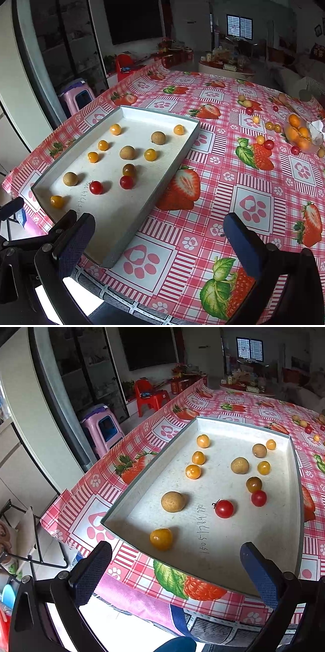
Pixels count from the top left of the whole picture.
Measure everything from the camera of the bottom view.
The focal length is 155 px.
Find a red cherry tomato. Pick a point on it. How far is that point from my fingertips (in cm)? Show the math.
Where the fingertips would meet: pixel (174, 538), depth ≈ 13.1 cm
Red cherry tomato: pixel (224, 509), depth ≈ 16.7 cm
Ahead = object depth − fingertip depth = 16.7 − 13.1 = 3.6 cm
Right of the fingertips ≈ 5.5 cm
Down from the fingertips ≈ -2.2 cm
Distance = √(ahead² + right² + down²) = √(3.6² + 5.5² + (-2.2)²) = 6.9 cm
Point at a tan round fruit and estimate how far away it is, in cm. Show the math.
Pixel: (173, 501)
Edges: (160, 502), (185, 502)
Apparent size = 185 − 160 = 25 px
Physical size ≈ 2.9 cm
Depth = focal length × physical size ÷ apparent size = 155 × 2.9 ÷ 25 = 18.0 cm
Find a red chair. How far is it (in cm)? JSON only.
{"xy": [149, 397], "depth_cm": 166.5}
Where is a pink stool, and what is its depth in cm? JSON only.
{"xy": [102, 427], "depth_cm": 120.4}
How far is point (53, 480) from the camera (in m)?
0.916
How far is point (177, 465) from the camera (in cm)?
25.3
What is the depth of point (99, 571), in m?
0.080
